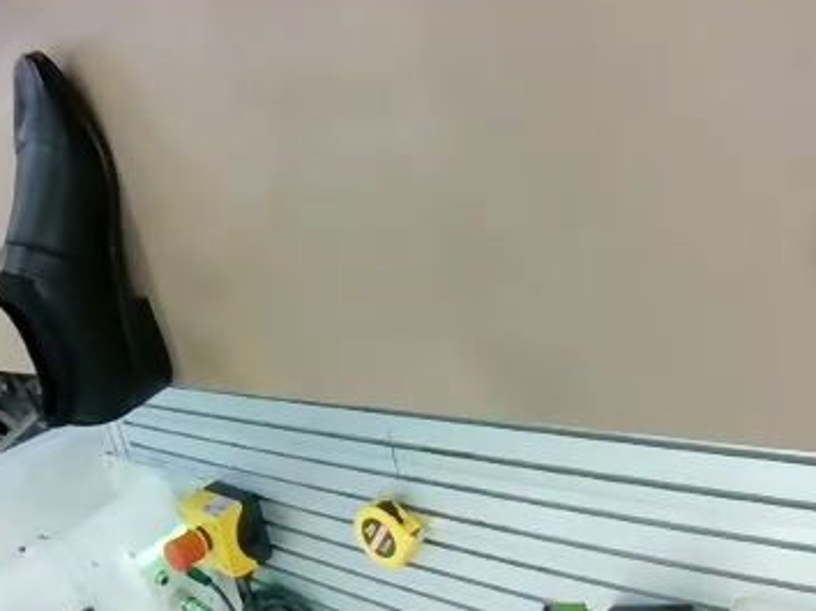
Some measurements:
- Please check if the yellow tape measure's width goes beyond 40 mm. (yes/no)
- Yes
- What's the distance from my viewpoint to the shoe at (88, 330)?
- 568 mm
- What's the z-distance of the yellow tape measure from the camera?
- 707 mm
